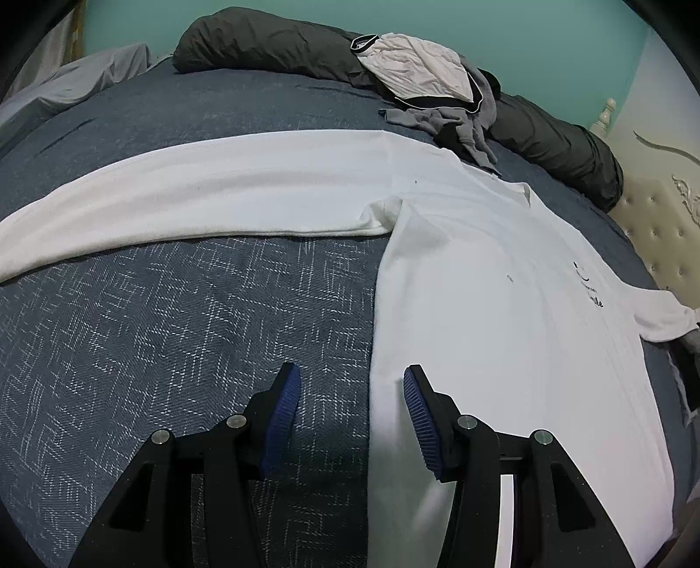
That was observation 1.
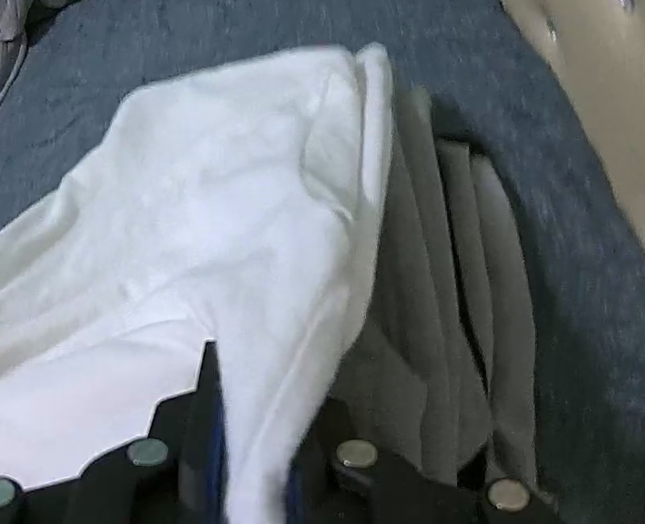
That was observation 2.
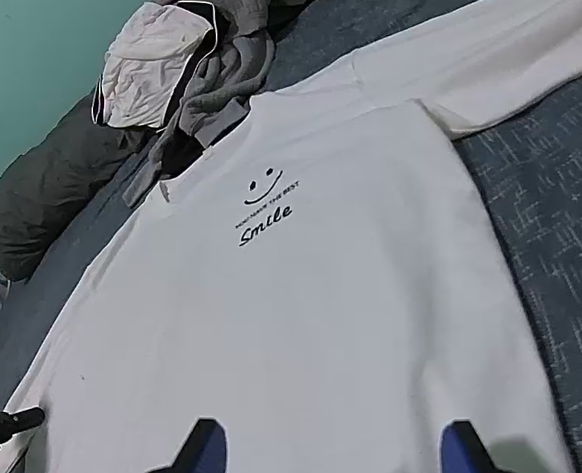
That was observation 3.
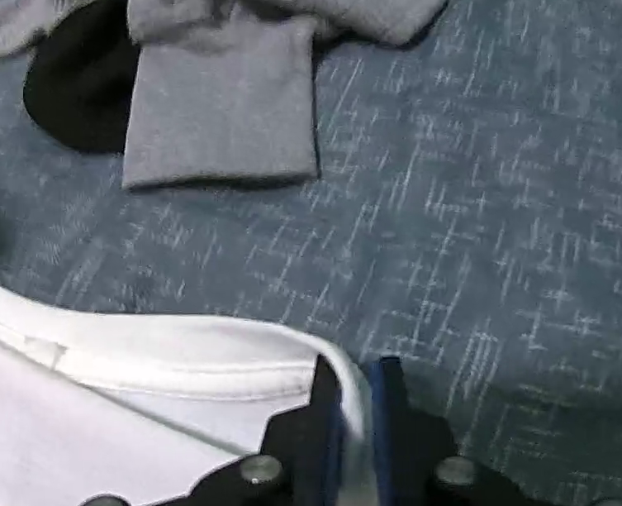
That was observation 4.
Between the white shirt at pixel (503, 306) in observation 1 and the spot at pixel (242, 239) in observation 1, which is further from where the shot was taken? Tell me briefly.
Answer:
The white shirt at pixel (503, 306) in observation 1 is the more distant one.
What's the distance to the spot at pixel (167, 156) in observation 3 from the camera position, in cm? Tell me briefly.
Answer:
Roughly 65.9 cm.
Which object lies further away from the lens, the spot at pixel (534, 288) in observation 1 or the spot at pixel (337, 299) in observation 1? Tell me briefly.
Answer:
The spot at pixel (534, 288) in observation 1 is the more distant one.
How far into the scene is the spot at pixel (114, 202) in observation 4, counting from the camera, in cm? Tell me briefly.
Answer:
19.0 cm, roughly.
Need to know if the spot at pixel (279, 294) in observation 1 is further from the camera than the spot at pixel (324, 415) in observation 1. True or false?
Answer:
true
